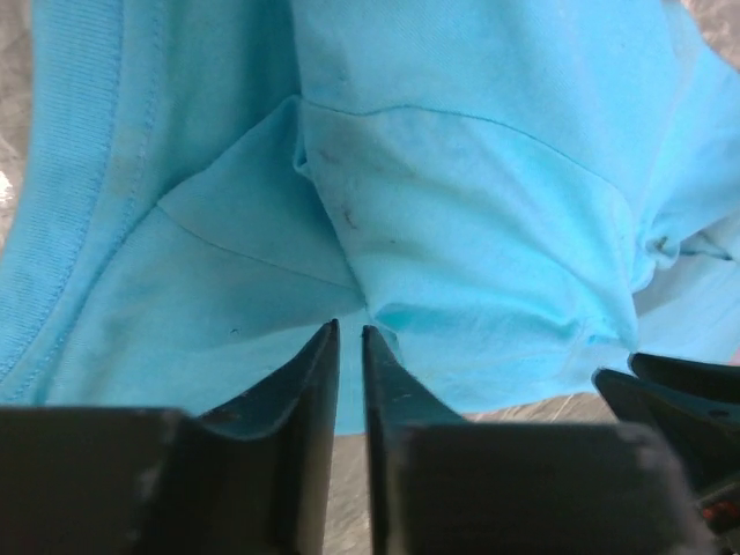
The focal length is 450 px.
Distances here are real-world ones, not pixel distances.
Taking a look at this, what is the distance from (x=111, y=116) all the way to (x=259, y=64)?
0.115 feet

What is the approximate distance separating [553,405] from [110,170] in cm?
32.8

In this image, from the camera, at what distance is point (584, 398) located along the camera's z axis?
14.25 inches

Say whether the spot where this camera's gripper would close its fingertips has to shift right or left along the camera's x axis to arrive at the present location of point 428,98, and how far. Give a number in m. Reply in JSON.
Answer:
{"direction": "right", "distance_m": 0.023}

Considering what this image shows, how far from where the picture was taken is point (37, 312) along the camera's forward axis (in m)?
0.116

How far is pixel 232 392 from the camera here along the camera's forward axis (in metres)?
0.161

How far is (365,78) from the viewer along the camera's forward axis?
11.6cm

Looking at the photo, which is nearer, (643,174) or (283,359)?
(283,359)

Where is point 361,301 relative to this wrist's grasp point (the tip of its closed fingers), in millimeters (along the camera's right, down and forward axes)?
(3, -10, 15)

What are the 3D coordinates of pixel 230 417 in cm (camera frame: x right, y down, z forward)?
(-2.2, 2.2, 7.3)

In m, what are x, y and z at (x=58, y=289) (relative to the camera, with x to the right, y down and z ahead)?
(-0.079, 0.002, 0.115)

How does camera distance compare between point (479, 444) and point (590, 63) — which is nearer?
point (479, 444)

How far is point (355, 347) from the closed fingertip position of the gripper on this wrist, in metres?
0.029

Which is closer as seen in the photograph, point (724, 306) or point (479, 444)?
point (479, 444)

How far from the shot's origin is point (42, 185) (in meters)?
0.100

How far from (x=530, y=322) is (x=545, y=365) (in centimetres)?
5.3

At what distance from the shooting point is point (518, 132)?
0.473ft

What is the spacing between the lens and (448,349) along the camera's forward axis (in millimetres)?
192

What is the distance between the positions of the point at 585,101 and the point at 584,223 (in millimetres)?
49

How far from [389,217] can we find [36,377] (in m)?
0.112

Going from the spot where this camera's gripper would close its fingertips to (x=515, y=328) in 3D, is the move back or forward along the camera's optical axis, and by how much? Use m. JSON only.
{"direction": "forward", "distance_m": 0.053}

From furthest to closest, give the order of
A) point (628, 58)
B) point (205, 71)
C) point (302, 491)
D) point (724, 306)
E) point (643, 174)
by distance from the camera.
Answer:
point (724, 306) > point (643, 174) > point (628, 58) > point (205, 71) > point (302, 491)

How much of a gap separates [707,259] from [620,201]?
0.183 meters

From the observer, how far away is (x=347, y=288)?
6.27 inches

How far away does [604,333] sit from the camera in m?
0.244

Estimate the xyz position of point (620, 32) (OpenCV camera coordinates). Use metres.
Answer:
(0.080, -0.078, 0.141)

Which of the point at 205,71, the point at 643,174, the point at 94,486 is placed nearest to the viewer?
the point at 94,486
